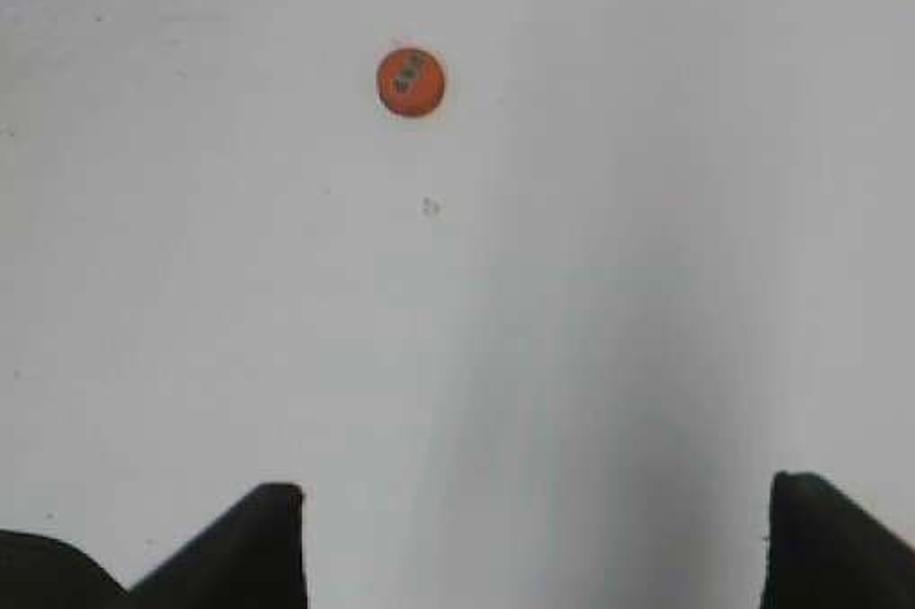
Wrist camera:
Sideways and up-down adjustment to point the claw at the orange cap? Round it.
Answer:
Left: 5 cm, up: 3 cm
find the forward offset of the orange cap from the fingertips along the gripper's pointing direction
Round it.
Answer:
Around 30 cm
